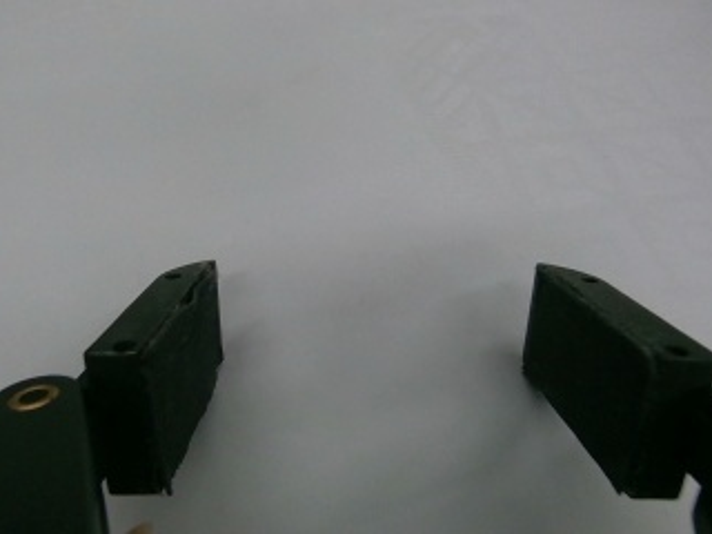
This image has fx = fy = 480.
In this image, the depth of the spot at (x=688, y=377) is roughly 8 cm.
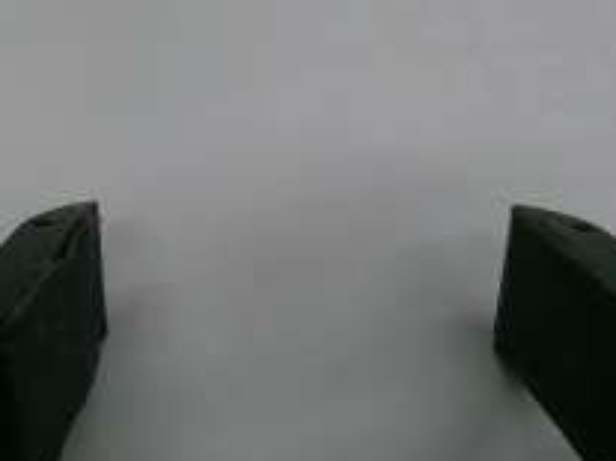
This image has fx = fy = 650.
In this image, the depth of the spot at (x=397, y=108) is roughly 19 cm.
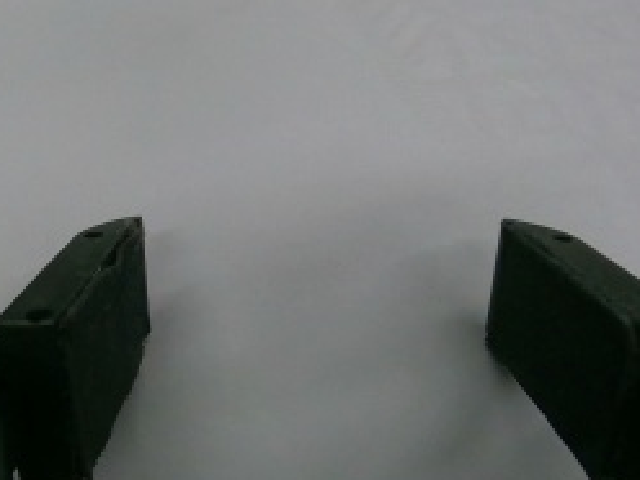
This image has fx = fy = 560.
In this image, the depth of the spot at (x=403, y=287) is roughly 15 cm.
